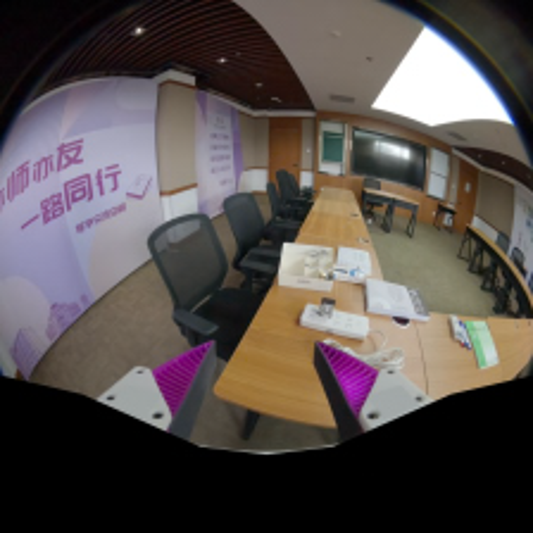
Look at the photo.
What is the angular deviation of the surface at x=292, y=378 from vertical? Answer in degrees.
90 degrees
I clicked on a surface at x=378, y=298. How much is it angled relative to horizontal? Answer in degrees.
1 degree
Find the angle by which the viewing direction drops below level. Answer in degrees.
31 degrees
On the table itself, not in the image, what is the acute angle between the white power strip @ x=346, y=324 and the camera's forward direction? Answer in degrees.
71 degrees
